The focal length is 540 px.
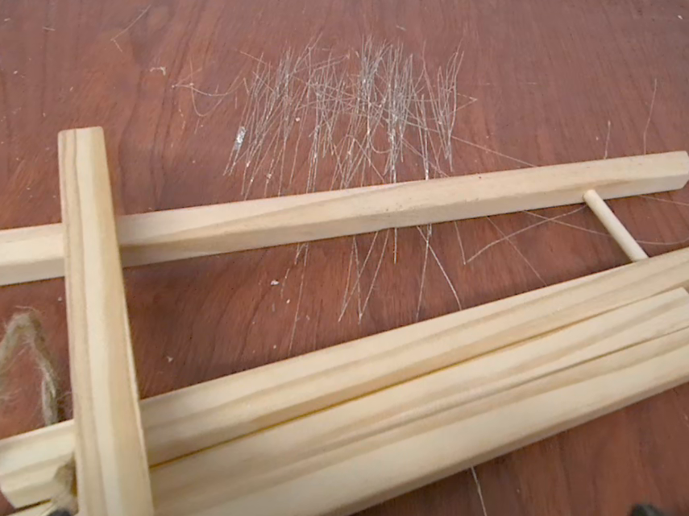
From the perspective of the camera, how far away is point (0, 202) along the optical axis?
22.2cm

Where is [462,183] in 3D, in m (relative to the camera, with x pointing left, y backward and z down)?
(-0.051, -0.230, -0.030)

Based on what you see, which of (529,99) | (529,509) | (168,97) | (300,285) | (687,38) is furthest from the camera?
(687,38)

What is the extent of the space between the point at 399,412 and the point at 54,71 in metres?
0.233

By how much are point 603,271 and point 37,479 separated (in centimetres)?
20.2

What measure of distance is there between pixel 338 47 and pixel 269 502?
0.783 feet

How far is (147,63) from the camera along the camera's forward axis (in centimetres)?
28.4

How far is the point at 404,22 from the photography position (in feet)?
1.093

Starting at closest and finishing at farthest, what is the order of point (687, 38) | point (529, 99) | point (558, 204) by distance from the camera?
point (558, 204) < point (529, 99) < point (687, 38)

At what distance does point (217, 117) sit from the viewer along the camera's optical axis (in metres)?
0.264

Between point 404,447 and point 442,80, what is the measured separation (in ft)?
0.677

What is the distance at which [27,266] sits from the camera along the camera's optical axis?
18.2 cm

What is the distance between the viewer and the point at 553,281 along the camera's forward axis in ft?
0.741

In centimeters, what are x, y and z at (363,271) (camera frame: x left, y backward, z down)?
(-0.8, -21.8, 0.5)

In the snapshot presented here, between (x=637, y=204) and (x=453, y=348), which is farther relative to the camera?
(x=637, y=204)

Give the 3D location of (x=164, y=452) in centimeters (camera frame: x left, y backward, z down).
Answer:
(5.0, -15.5, 5.0)

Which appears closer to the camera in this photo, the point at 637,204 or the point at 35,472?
the point at 35,472

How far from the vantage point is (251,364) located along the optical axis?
192 millimetres

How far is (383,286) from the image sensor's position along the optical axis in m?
0.216

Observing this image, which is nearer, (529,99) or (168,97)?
(168,97)

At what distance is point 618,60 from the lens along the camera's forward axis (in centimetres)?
33.3

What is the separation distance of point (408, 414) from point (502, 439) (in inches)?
1.15
